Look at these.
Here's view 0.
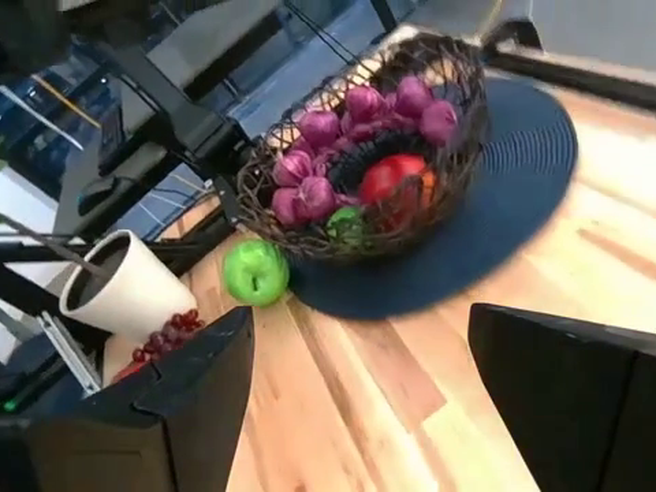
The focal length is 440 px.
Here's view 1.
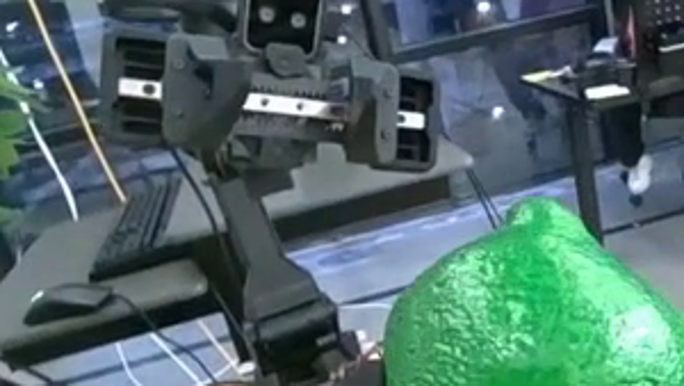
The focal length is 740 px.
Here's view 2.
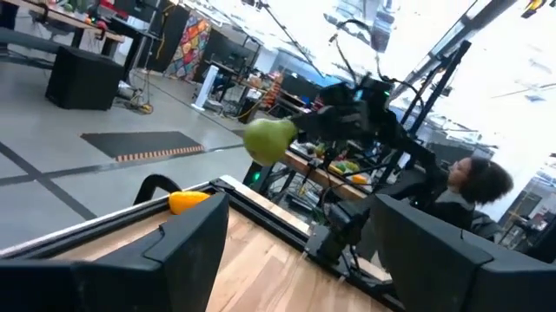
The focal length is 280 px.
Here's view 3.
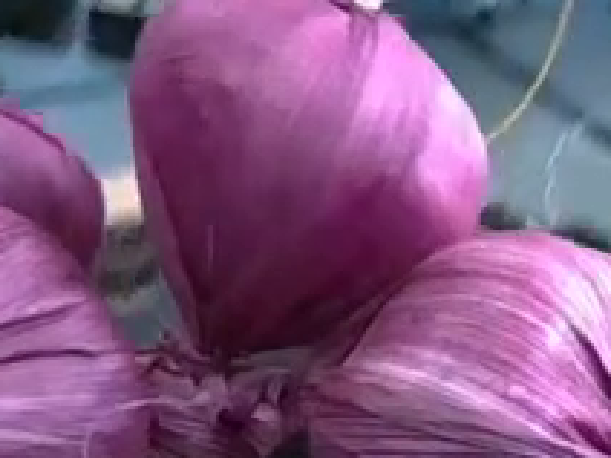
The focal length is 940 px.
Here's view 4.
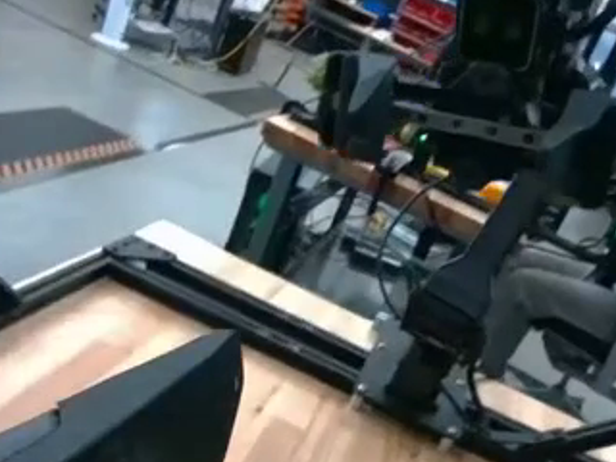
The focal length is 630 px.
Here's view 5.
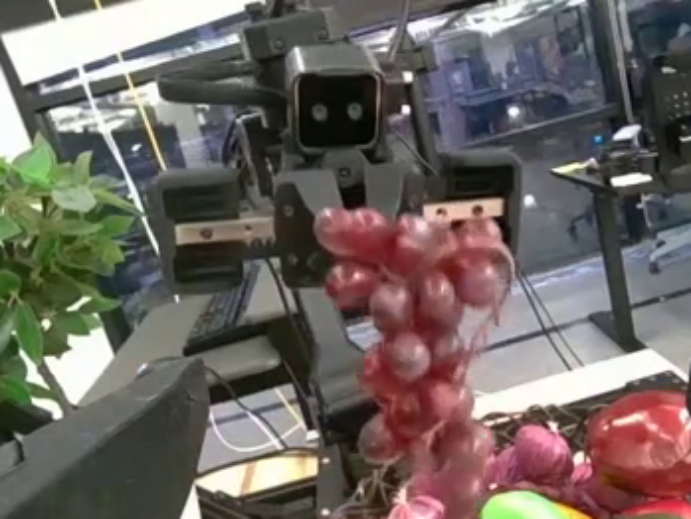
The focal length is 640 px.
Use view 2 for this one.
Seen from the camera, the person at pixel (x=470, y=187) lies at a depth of 69.1 cm.
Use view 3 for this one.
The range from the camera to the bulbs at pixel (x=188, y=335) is 11.5 cm.
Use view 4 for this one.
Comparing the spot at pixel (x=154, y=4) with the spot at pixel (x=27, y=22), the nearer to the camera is the spot at pixel (x=27, y=22).
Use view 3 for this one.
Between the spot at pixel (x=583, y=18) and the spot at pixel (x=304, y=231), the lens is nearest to the spot at pixel (x=304, y=231).
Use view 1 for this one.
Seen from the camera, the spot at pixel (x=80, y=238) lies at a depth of 148.6 cm.
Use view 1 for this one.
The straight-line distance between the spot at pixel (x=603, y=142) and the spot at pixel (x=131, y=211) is 282.0 cm.
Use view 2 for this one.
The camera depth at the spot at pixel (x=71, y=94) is 283.1 cm.
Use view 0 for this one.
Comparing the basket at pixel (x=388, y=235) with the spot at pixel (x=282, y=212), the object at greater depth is the spot at pixel (x=282, y=212).
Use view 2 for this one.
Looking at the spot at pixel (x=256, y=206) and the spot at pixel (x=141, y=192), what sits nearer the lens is the spot at pixel (x=141, y=192).
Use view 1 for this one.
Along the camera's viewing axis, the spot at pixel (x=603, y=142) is 368.6 cm out.
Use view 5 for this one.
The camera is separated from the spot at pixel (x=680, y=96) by 214.4 cm.
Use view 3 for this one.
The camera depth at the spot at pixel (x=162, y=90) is 11.0 cm.
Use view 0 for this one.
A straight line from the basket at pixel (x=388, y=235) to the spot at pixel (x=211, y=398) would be 36.0 cm long.
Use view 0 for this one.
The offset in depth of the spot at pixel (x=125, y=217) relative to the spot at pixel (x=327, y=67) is -207.0 cm.
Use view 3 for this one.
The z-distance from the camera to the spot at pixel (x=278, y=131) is 10.4 cm.
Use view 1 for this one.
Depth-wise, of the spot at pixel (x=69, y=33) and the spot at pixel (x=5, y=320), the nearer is the spot at pixel (x=5, y=320).
